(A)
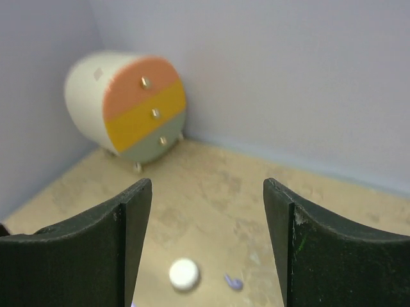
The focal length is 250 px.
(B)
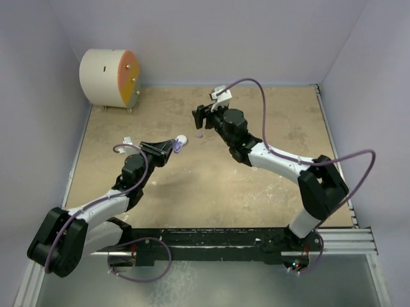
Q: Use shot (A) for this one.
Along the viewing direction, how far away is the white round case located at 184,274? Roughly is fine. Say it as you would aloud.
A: Forty-one centimetres.
